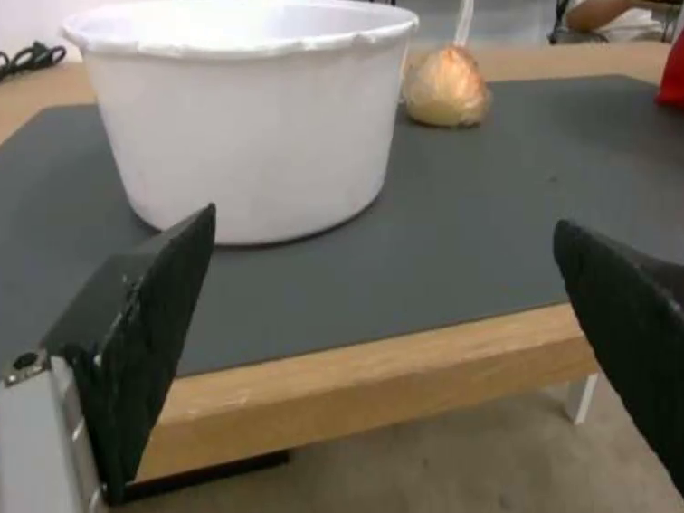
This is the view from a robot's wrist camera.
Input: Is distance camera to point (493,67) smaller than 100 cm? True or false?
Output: true
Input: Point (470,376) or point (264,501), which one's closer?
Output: Point (470,376) is closest.
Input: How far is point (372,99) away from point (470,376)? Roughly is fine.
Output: My estimate is 14 cm.
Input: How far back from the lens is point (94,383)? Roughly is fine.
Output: About 8 cm from the camera.
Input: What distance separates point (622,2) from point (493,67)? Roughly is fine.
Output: Estimated: 137 cm.
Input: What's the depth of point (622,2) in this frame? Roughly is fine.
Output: About 165 cm from the camera.
